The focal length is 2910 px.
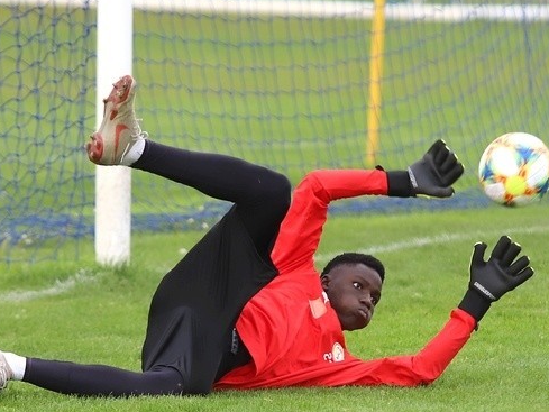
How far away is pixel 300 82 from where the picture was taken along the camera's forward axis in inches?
1644

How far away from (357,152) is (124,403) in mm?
18923

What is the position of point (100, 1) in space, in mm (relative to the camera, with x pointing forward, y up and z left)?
(18216, 1279, 1089)

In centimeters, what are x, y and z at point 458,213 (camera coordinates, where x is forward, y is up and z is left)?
(2317, -6, -147)

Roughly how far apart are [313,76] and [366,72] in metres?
2.28

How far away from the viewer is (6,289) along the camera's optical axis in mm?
18897

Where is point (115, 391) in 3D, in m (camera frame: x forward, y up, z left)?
(12.45, -0.79, 0.68)

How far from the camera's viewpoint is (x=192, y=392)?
12.6 metres

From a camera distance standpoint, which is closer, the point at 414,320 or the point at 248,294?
the point at 248,294

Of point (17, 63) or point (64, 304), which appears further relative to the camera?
point (17, 63)

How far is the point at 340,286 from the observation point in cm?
1338

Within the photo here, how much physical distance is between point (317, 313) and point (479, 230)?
8.40 meters

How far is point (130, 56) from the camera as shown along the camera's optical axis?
18.2 meters

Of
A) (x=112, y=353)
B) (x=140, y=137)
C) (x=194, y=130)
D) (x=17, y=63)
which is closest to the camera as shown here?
(x=140, y=137)

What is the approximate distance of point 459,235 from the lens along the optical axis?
21.1 meters

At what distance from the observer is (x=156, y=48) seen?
43.5 m

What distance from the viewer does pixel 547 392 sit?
12.5m

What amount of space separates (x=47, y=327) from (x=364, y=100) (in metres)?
23.5

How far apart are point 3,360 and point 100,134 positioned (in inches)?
43.8

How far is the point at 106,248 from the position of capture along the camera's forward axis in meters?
18.7

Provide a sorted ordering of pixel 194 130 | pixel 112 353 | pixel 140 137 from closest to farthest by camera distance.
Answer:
pixel 140 137 → pixel 112 353 → pixel 194 130

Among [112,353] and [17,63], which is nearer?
[112,353]

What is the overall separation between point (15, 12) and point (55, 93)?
70.6 inches
